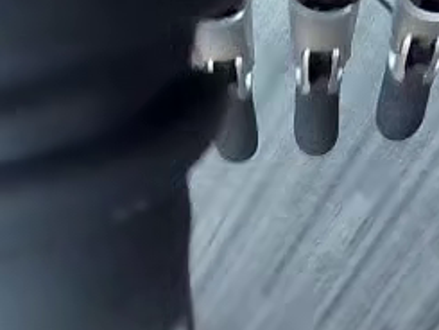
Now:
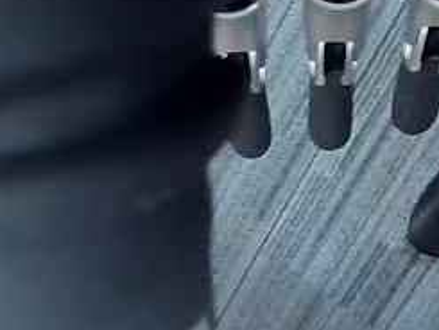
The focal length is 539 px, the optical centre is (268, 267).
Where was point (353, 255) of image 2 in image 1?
out of view
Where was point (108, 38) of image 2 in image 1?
on the gripper
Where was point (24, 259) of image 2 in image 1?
on the gripper
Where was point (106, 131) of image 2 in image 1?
on the gripper
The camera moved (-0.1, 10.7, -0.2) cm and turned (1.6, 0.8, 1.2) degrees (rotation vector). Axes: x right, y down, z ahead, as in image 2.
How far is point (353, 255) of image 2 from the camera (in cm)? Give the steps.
Same point in image 1: out of view, so can't triangulate
Depth by eye ≈ 60.3 cm
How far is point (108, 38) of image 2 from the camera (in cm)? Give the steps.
Same point in image 1: it moves with the camera, so can't triangulate
Depth by eye ≈ 4.6 cm
